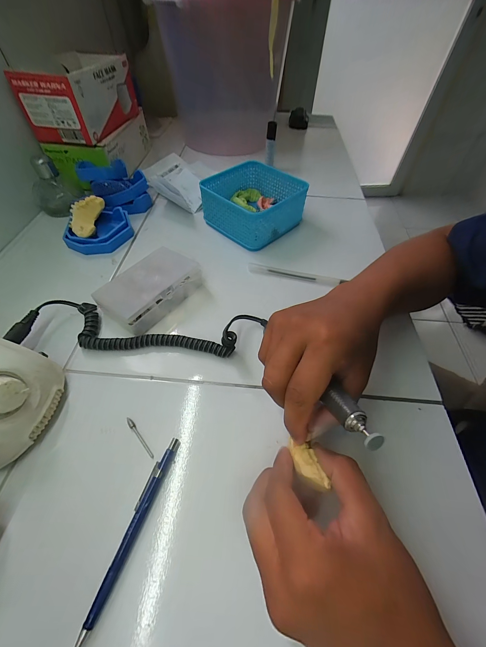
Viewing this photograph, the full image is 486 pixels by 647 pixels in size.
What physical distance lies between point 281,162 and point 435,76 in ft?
5.309

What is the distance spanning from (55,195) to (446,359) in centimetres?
100.4

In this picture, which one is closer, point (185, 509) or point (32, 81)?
point (185, 509)

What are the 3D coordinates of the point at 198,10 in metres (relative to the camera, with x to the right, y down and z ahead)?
(-0.065, -0.460, 0.381)

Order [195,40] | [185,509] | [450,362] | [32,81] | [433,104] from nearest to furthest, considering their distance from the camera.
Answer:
[185,509] < [32,81] < [195,40] < [450,362] < [433,104]

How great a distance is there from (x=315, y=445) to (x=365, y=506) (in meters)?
0.049

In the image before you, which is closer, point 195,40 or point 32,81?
point 32,81

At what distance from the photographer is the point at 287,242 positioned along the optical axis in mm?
426

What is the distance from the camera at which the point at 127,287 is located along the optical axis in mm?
309

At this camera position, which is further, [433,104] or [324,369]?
[433,104]

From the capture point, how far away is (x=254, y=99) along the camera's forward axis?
2.170 ft

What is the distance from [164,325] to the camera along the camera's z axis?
32.9 centimetres

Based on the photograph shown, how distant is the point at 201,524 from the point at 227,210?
0.370 m

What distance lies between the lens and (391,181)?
1959 mm

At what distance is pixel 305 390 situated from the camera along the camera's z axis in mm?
180

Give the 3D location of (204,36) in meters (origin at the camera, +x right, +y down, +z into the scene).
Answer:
(-0.065, -0.486, 0.441)

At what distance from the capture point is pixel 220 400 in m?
0.265

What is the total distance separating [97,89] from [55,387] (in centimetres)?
46.7

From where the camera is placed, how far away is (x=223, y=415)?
10.09 inches

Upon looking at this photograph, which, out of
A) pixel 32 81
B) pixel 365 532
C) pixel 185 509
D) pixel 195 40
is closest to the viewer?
pixel 365 532

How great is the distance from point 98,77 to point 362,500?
636mm

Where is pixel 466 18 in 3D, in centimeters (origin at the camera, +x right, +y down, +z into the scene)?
(115.5, -157.8, 134.5)

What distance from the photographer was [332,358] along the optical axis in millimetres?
177
